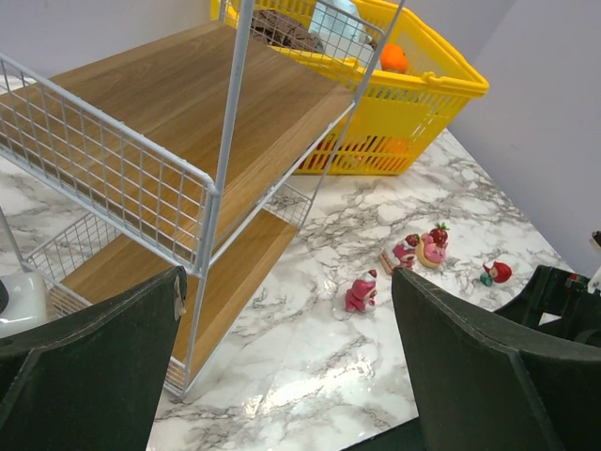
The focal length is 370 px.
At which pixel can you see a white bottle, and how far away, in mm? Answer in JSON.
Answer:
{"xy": [15, 301], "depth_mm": 250}

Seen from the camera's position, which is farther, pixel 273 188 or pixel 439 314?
pixel 273 188

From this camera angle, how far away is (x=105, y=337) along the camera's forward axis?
0.297 feet

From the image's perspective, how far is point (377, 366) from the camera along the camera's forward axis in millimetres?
492

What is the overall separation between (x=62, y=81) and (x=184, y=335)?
0.282 m

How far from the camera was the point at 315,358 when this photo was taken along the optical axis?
0.473 m

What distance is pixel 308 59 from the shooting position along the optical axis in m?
0.476

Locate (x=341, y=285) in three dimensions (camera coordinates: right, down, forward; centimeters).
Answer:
(5.8, 8.4, 56.2)

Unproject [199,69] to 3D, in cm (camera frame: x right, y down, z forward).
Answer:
(-10.0, -15.4, 35.3)

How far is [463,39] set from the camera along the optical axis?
36.81 inches

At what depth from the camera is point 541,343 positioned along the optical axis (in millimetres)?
73

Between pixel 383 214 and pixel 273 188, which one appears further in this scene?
pixel 383 214

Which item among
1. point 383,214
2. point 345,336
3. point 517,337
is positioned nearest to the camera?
point 517,337

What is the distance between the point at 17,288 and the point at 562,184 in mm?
991

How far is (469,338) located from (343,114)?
354mm

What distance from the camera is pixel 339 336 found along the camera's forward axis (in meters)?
0.504

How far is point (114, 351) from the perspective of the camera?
0.310 feet

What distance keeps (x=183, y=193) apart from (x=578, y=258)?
2.955ft
